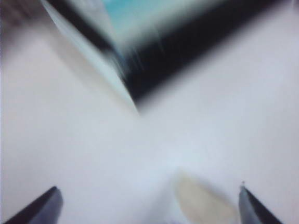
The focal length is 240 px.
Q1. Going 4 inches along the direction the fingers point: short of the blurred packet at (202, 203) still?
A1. No

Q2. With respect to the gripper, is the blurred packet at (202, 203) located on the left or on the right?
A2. It's right for the blurred packet at (202, 203).

